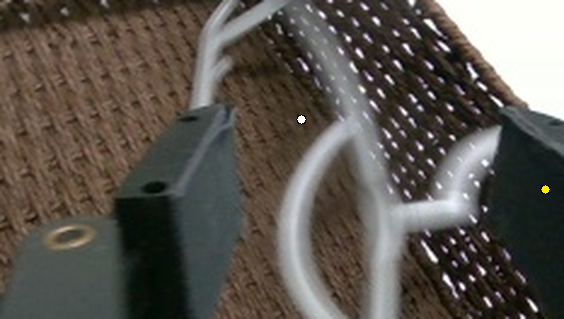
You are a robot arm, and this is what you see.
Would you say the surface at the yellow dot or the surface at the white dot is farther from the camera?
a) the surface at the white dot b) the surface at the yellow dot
a)
